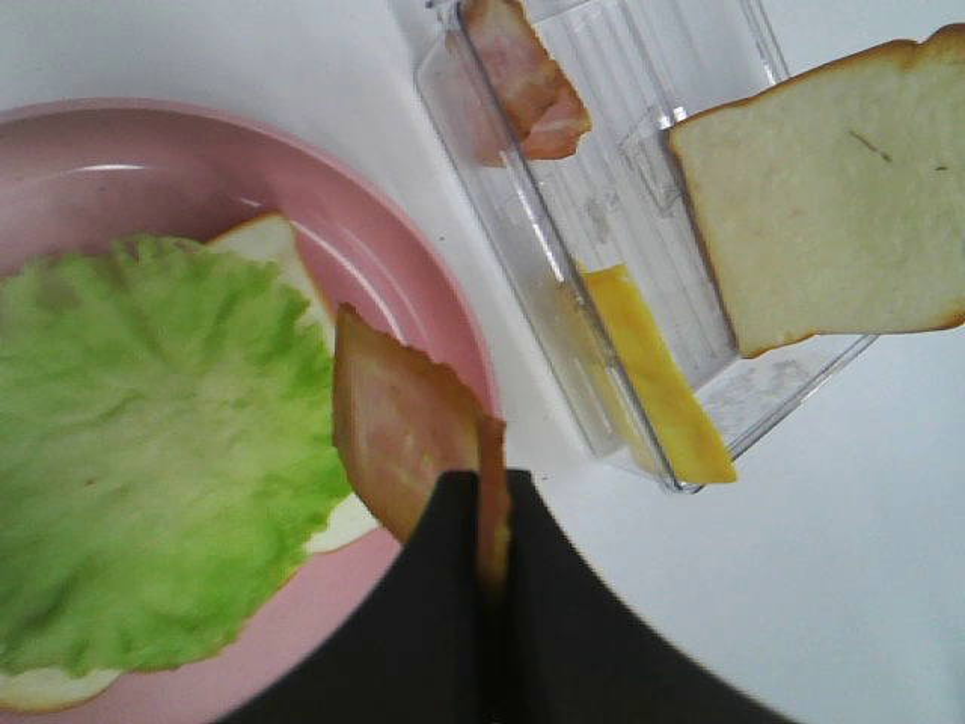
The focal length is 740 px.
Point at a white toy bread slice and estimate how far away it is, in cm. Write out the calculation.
Pixel: (825, 180)
Opposite edges: (813, 70), (884, 333)
Apparent size = √((884 - 813)² + (333 - 70)²) = 272 px
True size ≈ 10.1 cm
Distance = focal length · true size / apparent size = 740 · 10.1 / 272 = 27.5 cm
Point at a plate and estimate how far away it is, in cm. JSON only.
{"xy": [95, 172], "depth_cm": 22.0}
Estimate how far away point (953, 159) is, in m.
0.240
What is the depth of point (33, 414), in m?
0.195
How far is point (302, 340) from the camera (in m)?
0.229
